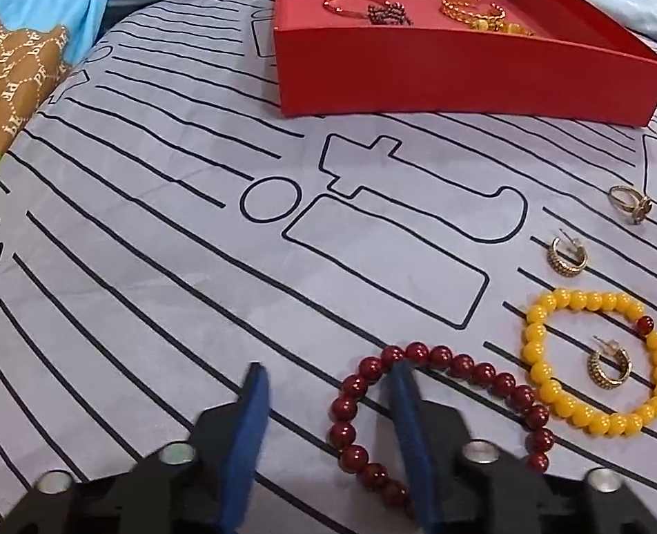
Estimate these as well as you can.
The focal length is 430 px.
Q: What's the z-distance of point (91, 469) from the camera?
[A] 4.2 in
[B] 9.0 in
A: A
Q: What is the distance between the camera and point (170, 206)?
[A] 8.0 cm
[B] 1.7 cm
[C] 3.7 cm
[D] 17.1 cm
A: D
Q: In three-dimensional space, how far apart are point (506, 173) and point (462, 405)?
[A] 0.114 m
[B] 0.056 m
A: A
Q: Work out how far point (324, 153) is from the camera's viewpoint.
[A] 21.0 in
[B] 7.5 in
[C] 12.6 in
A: B
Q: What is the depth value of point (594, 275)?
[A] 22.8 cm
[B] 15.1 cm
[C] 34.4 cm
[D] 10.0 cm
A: B
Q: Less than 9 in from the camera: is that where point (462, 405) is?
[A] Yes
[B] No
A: A
